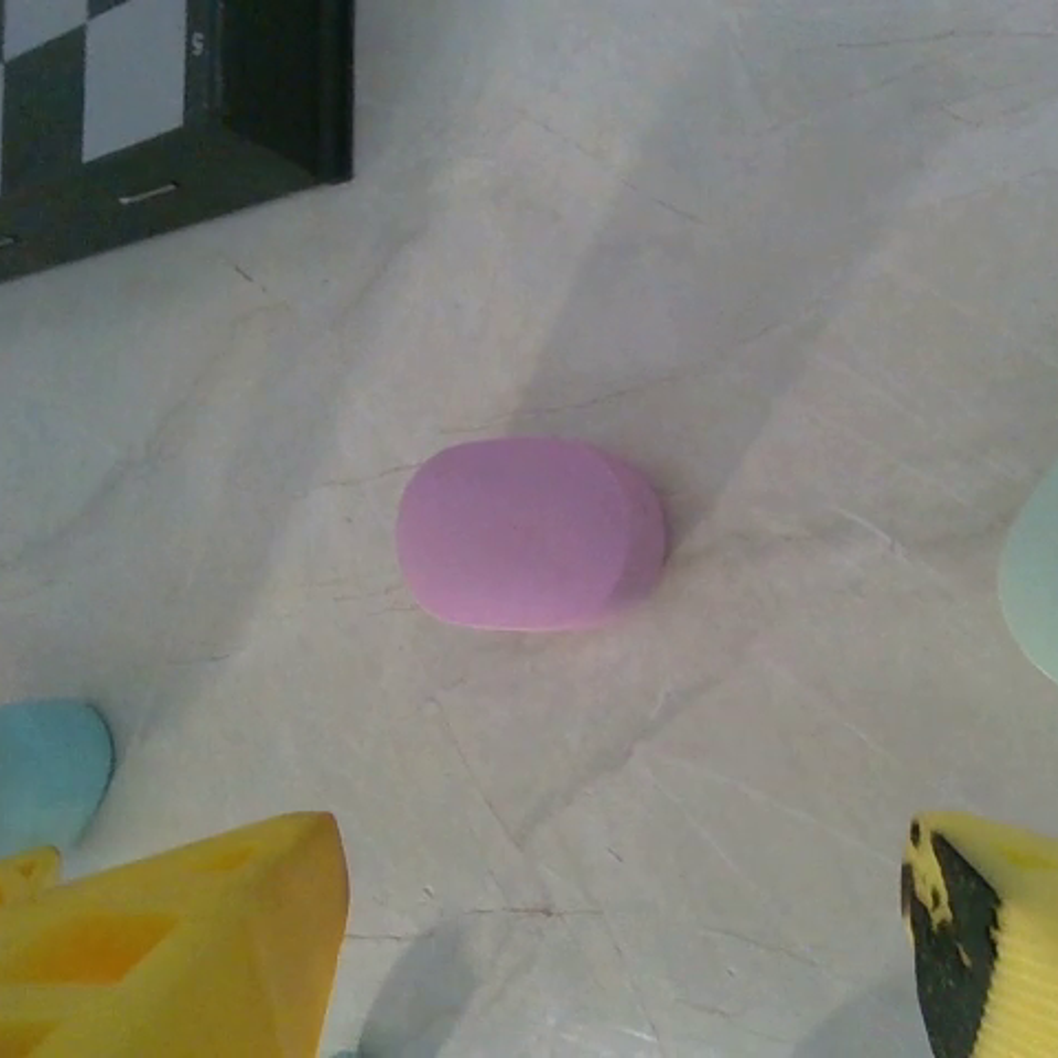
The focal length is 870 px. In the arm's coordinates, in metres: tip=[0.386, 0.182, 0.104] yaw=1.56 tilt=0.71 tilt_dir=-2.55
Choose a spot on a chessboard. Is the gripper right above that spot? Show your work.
Chessboard: pixel (113, 122)
Spot straight below the gripper: (820, 748)
Error right in the picture ≈ -0.171 m
Error up in the picture ≈ 0.159 m
Picture right, in the arm's axes = (cos(yaw), sin(yaw)) = (cos(1.56), sin(1.56)) = (0.011, 1.000)
Picture up, in the arm's axes = (-sin(yaw), cos(yaw)) = (-1.000, 0.011)
Move = error right × picture right + error up × picture up = -0.171 × (0.011, 1.000) + 0.159 × (-1.000, 0.011) = (-0.161, -0.169) m
Target = tip + move = (0.386, 0.182) + (-0.161, -0.169) = (0.225, 0.013) m
Length of the move = √((-0.161)² + (-0.169)²) = 0.233 m
Lined up (within 0.02 m)? 0.233 ≥ 0.02, so no
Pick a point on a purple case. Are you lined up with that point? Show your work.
Purple case: pixel (534, 532)
Spot straight below the gripper: (820, 748)
Error right in the picture ≈ -0.050 m
Error up in the picture ≈ 0.044 m
Picture right, in the arm's axes = (cos(yaw), sin(yaw)) = (cos(1.56), sin(1.56)) = (0.011, 1.000)
Picture up, in the arm's axes = (-sin(yaw), cos(yaw)) = (-1.000, 0.011)
Move = error right × picture right + error up × picture up = -0.050 × (0.011, 1.000) + 0.044 × (-1.000, 0.011) = (-0.045, -0.050) m
Target = tip + move = (0.386, 0.182) + (-0.045, -0.050) = (0.341, 0.132) m
Length of the move = √((-0.045)² + (-0.050)²) = 0.067 m
Lined up (within 0.02 m)? 0.067 ≥ 0.02, so no
